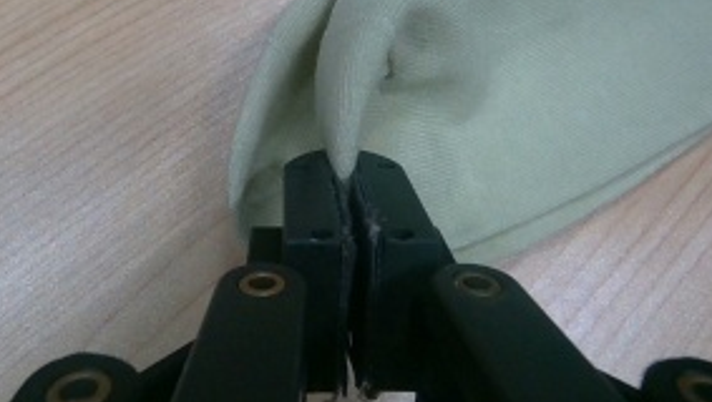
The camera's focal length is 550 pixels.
What's the spatial distance between the point seen at x=569, y=43 and point x=534, y=255? Measure in centimeters.
Answer:
4.5
What's the distance from my viewpoint to point x=534, y=255? Measure in centimeters.
Answer:
11.3
please estimate depth for the point seen at x=569, y=43
Measure in centimeters.
Answer:
11.9
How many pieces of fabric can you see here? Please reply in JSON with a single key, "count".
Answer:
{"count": 1}
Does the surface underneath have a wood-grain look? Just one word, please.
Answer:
Yes
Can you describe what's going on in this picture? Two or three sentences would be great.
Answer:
A black gripper reaches in from the bottom of the view, with its two jaws closed on a fold of pale green fabric. The fabric lies loosely on a light surface with a wood-grain look, bunched up where it is being pinched.
